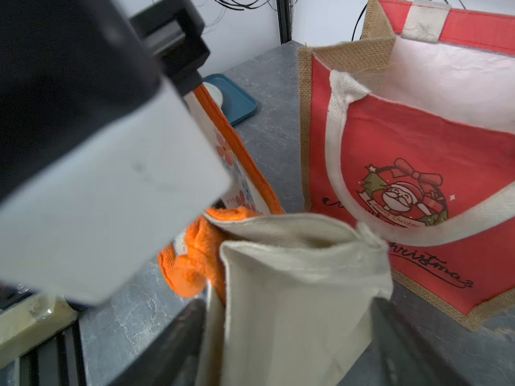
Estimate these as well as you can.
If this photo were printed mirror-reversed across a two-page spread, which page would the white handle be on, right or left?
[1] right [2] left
[2] left
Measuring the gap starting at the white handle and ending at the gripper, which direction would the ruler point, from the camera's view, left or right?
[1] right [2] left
[2] left
